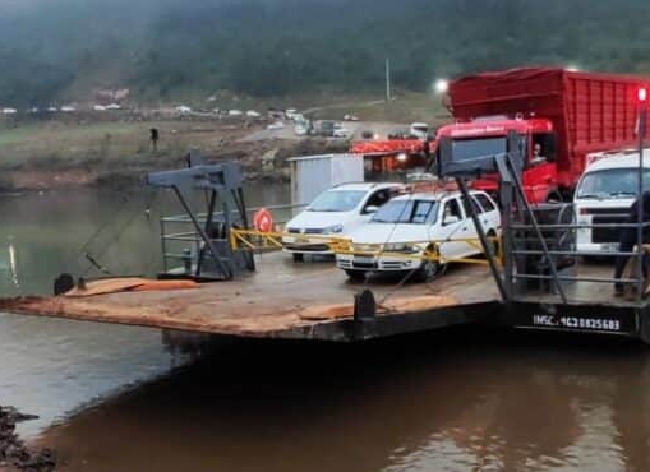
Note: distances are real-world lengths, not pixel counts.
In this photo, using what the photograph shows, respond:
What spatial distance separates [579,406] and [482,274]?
3960 mm

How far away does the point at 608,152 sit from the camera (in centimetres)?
2005

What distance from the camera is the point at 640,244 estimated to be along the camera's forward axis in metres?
11.5

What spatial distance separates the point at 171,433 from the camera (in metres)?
10.4

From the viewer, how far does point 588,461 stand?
30.3ft

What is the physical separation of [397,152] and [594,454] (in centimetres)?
1651

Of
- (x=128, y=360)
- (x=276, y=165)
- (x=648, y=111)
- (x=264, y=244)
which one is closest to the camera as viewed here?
(x=128, y=360)

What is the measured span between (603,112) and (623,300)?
33.9 ft

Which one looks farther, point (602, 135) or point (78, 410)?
point (602, 135)

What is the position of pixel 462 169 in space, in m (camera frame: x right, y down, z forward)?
(1.89, -0.93, 11.44)

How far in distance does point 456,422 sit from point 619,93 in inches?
580

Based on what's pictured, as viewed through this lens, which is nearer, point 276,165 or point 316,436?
point 316,436

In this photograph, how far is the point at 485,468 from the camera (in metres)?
9.12

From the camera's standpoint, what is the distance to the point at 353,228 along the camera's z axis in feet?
49.8

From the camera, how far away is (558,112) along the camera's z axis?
62.9 ft

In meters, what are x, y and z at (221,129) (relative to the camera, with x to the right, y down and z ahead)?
(-9.71, -9.98, 76.31)

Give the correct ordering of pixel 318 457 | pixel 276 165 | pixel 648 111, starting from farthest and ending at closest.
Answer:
pixel 276 165
pixel 648 111
pixel 318 457

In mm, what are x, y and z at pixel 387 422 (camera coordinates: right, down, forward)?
(784, 2368, 10487)

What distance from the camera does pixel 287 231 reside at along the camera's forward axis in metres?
17.2

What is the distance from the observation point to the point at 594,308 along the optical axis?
11884 mm

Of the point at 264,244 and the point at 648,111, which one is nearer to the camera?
the point at 264,244

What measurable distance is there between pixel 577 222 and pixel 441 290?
2.72 meters

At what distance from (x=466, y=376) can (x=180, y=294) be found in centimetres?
451
